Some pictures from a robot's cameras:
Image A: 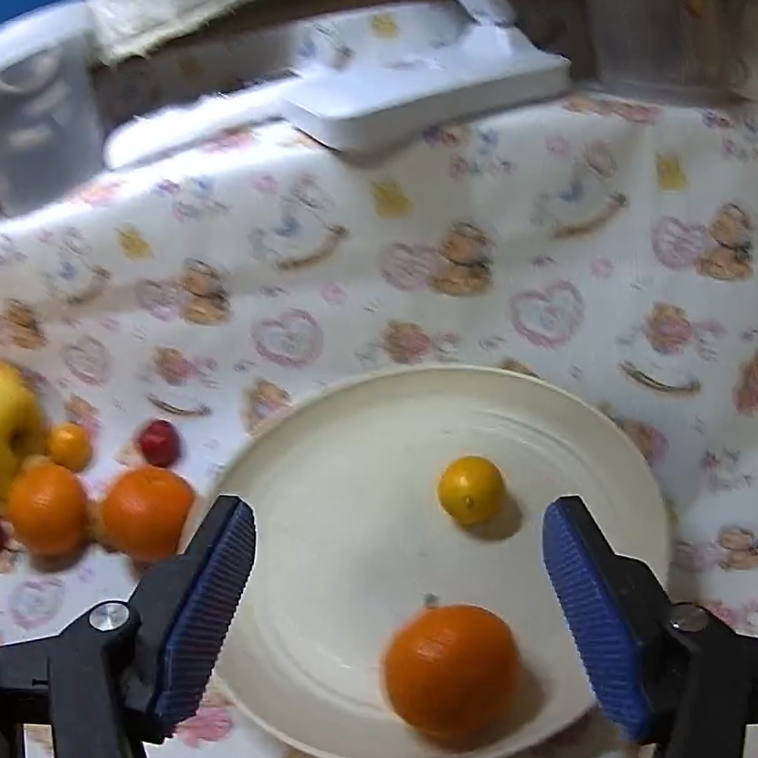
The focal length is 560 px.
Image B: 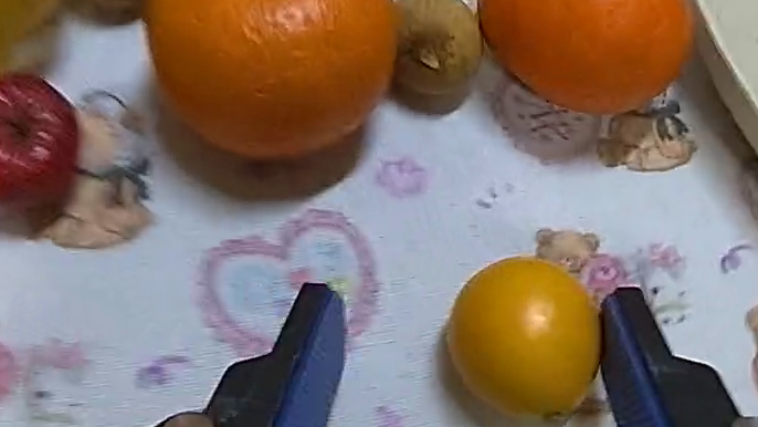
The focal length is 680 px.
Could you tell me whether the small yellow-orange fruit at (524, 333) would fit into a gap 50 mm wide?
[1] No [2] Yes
2

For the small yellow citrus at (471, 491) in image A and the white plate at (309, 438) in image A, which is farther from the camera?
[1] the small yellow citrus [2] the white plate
2

